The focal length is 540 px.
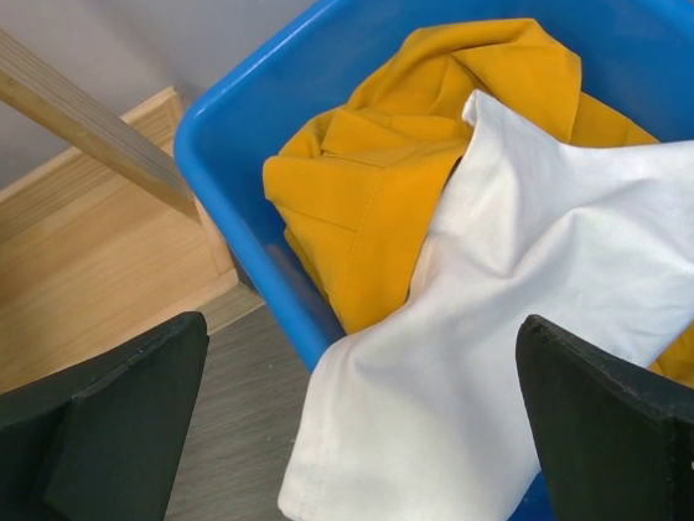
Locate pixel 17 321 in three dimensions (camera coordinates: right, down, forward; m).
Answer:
(-0.333, 0.062, 0.553)

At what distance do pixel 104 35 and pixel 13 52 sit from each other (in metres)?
0.18

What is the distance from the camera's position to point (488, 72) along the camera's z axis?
0.39 meters

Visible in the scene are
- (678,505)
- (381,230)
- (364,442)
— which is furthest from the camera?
(381,230)

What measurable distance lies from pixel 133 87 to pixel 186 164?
20.2 centimetres

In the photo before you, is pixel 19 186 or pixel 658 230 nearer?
pixel 658 230

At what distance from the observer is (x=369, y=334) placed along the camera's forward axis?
0.27m

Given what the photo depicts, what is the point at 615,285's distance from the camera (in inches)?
11.33

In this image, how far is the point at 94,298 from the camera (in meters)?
0.53

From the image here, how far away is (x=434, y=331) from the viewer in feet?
0.87

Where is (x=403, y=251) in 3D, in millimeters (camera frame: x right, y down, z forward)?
(32, -5, 300)

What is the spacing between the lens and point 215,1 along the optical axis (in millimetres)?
477

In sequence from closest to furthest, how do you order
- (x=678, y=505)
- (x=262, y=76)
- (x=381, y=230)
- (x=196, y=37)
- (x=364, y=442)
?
(x=678, y=505) → (x=364, y=442) → (x=381, y=230) → (x=262, y=76) → (x=196, y=37)

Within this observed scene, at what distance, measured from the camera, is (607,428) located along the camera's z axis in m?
0.09

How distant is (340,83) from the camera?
0.44 meters

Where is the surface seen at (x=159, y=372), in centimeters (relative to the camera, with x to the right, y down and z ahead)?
(-4.1, 2.5, 11.9)

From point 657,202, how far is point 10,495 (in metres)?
0.32

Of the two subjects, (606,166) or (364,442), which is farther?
(606,166)

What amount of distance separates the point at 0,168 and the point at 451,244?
20.31 inches

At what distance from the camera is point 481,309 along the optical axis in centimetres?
26.9

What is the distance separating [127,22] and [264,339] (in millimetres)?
302

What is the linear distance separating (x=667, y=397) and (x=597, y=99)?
0.38m

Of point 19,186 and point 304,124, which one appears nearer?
point 304,124
